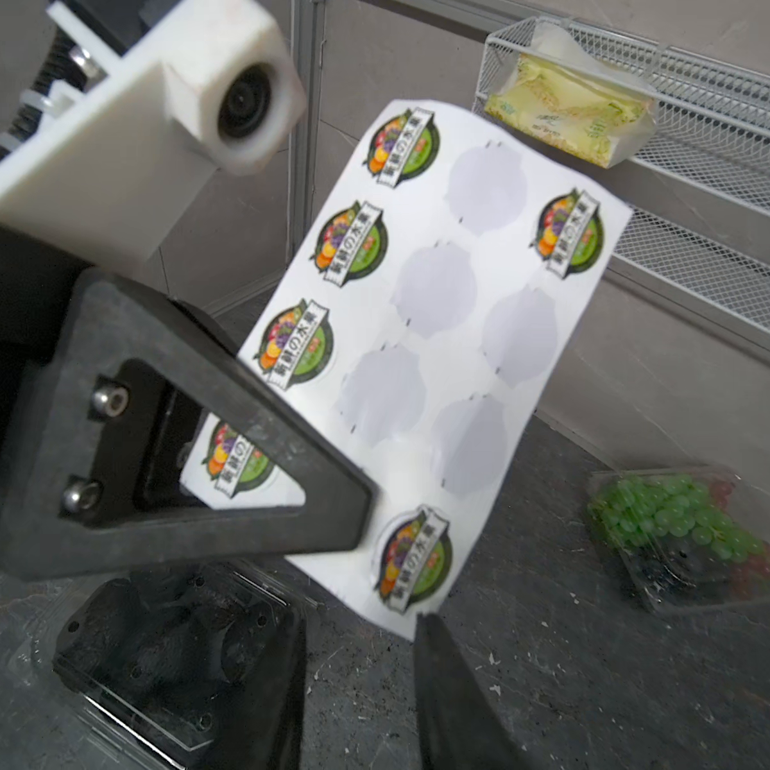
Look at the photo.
Which way should you move, and how far in each direction, so you point directly at the white sticker sheet at (x=416, y=325) in meters? Roughly is fine.
Answer: right 0.01 metres, up 0.05 metres
If the end effector travels 0.03 metres straight along where it's pointed, does it stop short of the white sticker sheet at (x=416, y=325)?
Answer: yes
